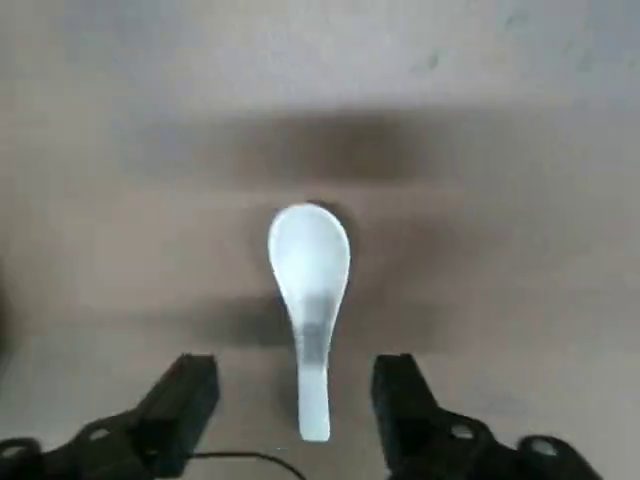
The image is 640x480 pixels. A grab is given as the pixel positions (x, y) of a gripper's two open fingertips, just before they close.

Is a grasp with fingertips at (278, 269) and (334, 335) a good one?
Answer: No

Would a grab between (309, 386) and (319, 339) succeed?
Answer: No

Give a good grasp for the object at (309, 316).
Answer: [[275, 332], [357, 334]]

